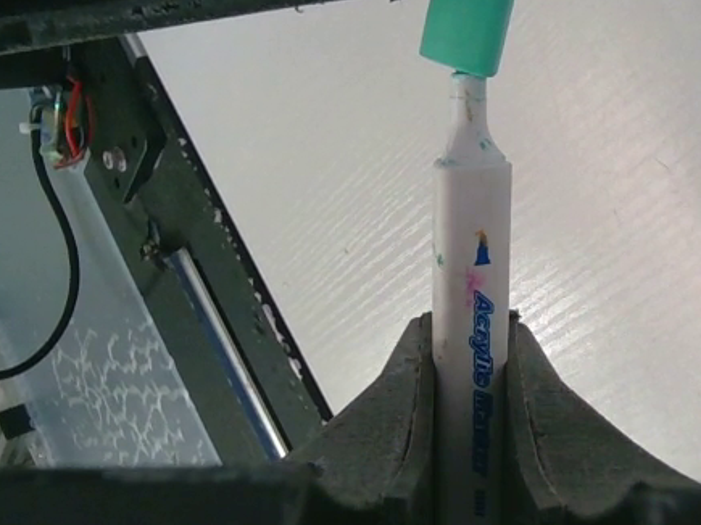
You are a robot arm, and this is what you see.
point [382, 424] z-depth: 89 millimeters
point [297, 94] camera range: 281 millimeters
distance between point [452, 53] and point [529, 314]: 131 millimeters
point [445, 37] z distance from camera: 100 millimeters
point [452, 53] camera depth: 100 millimeters
point [382, 424] / point [21, 335] distance: 675 millimeters
depth at point [105, 203]: 450 millimeters
